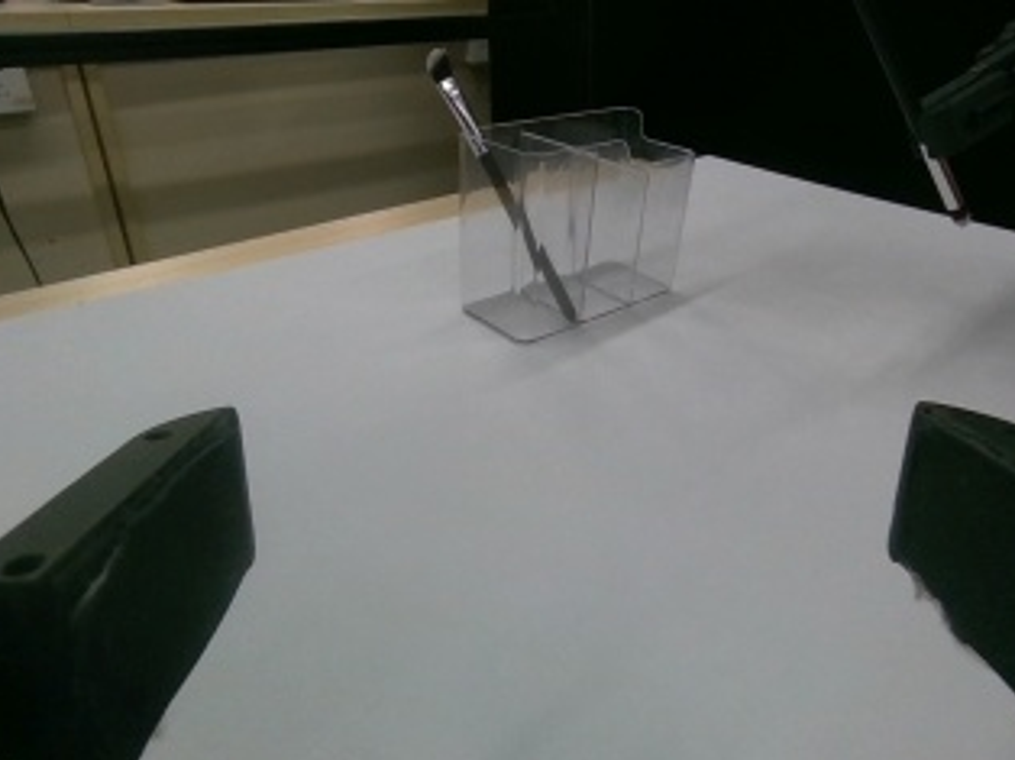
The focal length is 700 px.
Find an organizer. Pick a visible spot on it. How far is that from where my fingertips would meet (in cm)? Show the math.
Where the fingertips would meet: pixel (561, 435), depth ≈ 11.4 cm
Organizer: pixel (599, 182), depth ≈ 35.4 cm
Ahead = object depth - fingertip depth = 35.4 - 11.4 = 24.0 cm
Right of the fingertips ≈ 4.0 cm
Down from the fingertips ≈ -11.2 cm
Straight-line distance = √(ahead² + right² + down²) = √(24.0² + 4.0² + (-11.2)²) = 26.8 cm
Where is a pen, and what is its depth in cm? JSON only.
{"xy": [438, 66], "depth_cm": 34.3}
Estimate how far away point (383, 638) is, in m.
0.215
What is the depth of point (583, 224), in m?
0.362
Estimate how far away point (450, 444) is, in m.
0.300
